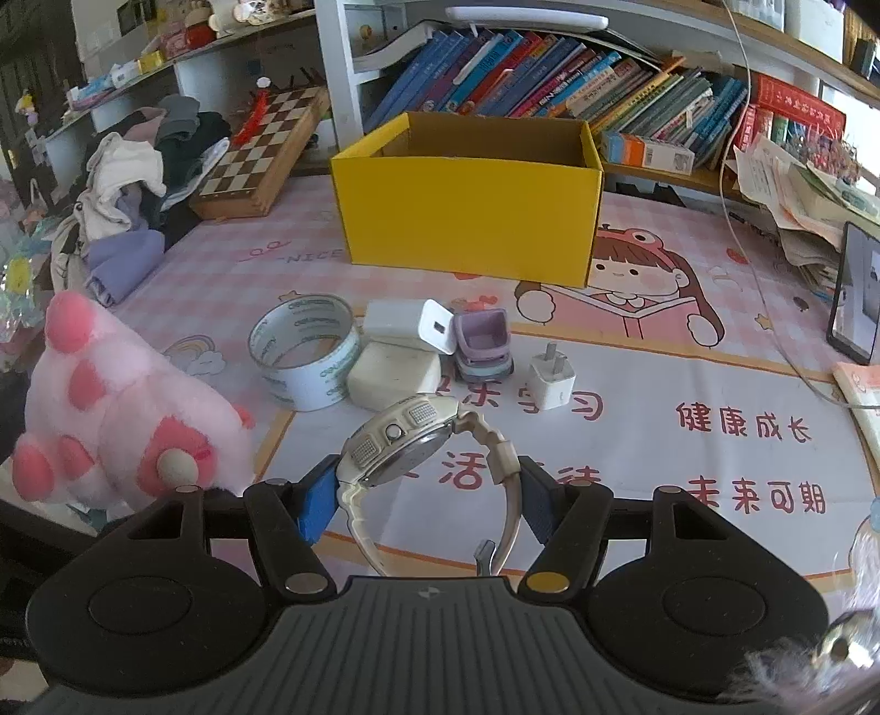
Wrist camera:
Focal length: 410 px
Query: If the cream wristwatch were packed so it is in the same image column as the white plug adapter, would that mean pushing it right?
Result: yes
Query: Claim one says the yellow cardboard box near (468, 215) is the smaller object; claim two says the white plug adapter is the smaller object. Which is right, claim two or claim one?
Result: claim two
Query: If the gripper is at the image centre, which way, right or left, must it move in the image to reach the chessboard near (258, 154)?
Result: left
Query: Hauling the white plug adapter over to the cream block near (394, 377), which side of the white plug adapter is the trailing side, right or left?
Result: right
